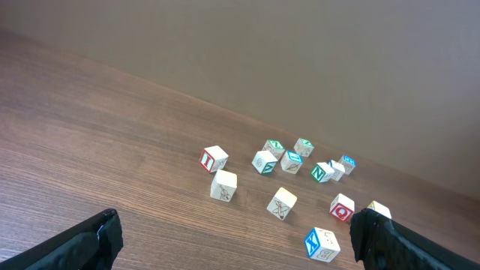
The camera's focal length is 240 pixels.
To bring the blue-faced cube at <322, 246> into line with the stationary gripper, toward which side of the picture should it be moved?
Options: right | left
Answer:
left
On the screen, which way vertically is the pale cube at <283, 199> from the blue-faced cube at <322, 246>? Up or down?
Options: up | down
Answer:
up
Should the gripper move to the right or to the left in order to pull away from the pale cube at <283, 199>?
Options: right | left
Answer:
left
